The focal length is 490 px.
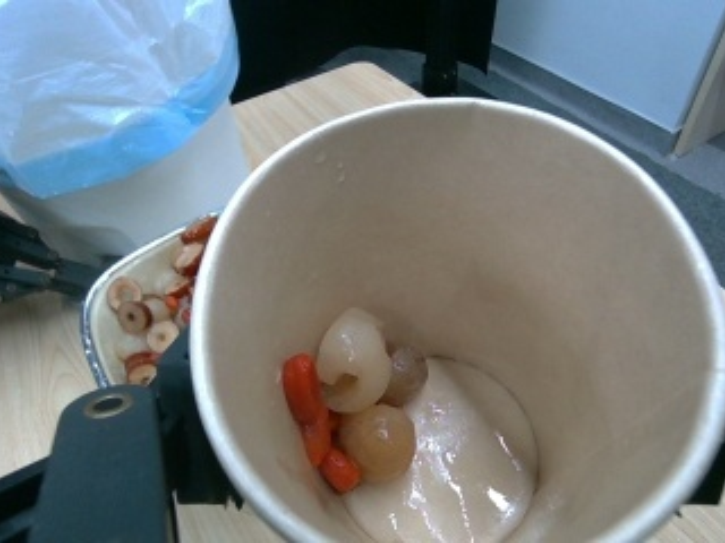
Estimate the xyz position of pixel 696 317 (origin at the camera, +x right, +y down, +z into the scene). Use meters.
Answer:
(0.050, 0.007, 0.070)

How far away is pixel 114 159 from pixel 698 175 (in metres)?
1.566

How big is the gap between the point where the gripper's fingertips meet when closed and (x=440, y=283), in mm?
31

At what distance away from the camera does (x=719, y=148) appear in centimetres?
144.8

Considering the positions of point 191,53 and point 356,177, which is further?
point 191,53

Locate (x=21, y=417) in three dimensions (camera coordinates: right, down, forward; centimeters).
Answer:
(-24.7, 10.6, 36.7)

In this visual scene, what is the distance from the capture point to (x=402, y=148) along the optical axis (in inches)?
3.88

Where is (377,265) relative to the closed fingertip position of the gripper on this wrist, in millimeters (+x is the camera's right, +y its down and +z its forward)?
(-11, -10, 20)

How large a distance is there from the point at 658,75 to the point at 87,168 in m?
1.570

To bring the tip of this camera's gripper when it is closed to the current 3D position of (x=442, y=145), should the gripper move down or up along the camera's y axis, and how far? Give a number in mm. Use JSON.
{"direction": "up", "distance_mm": 34}

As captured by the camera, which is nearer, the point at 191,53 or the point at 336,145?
the point at 336,145

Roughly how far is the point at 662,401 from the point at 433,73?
5.800 feet

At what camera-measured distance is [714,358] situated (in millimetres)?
65

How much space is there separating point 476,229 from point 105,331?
21.0 cm

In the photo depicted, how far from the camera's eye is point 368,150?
9.6cm

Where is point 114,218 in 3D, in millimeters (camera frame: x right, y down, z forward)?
(-189, -41, 384)

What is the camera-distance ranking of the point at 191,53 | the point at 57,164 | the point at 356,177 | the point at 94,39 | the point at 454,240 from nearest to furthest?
the point at 356,177 < the point at 454,240 < the point at 94,39 < the point at 57,164 < the point at 191,53

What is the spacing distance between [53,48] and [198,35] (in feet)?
0.292

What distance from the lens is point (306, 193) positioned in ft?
0.311

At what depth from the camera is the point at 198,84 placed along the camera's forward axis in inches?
13.70

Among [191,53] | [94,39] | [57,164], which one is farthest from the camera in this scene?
[191,53]

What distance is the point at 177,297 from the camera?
0.271m

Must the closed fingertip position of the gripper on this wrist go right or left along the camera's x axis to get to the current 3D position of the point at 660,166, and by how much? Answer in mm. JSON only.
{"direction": "right", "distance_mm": 875}

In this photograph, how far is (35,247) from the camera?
39.1cm

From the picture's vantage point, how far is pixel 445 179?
108 millimetres

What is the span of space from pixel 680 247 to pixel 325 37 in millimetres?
1814

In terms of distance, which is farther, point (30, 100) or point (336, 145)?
point (30, 100)
